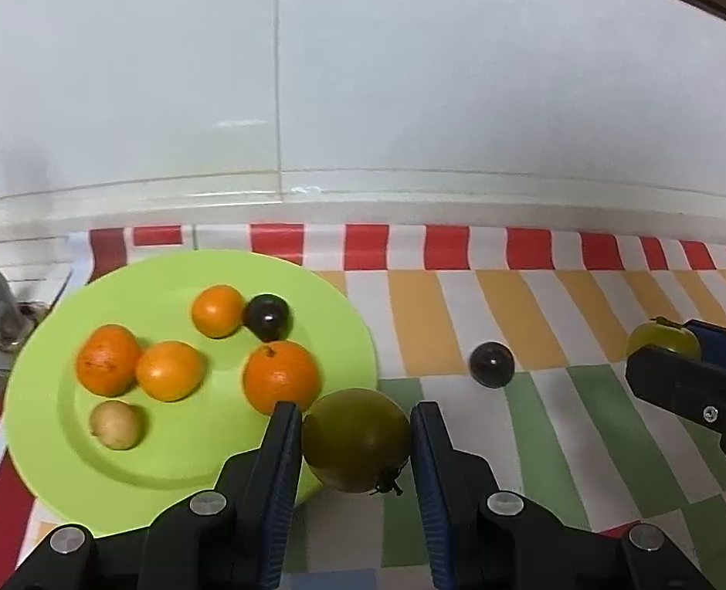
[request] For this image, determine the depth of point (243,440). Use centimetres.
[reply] Approx. 23 centimetres
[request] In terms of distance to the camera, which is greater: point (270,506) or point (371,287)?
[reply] Point (371,287)
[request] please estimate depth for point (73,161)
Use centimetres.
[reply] Approx. 32 centimetres
